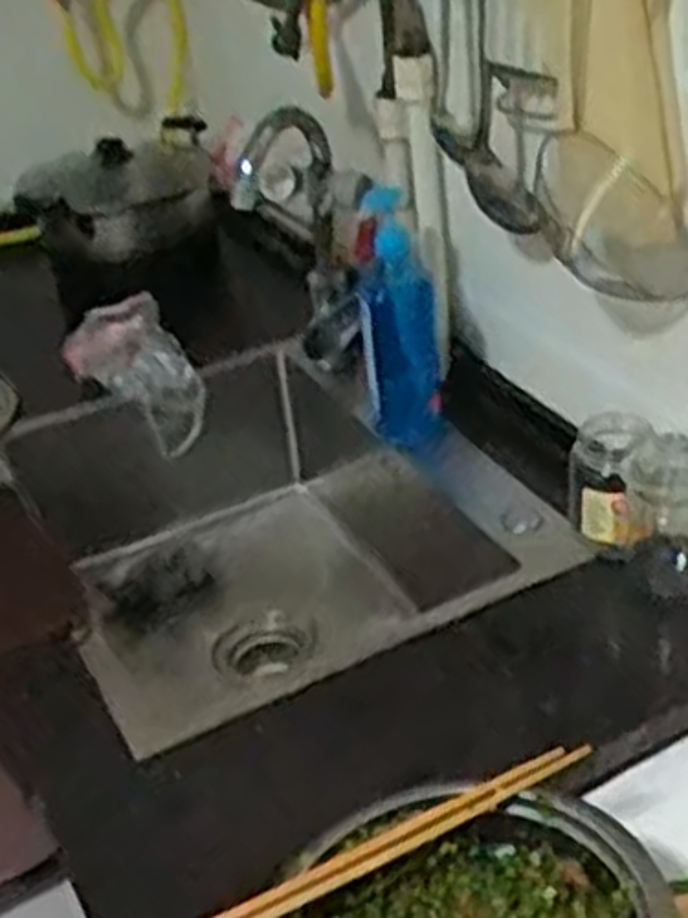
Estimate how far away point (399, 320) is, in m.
1.30
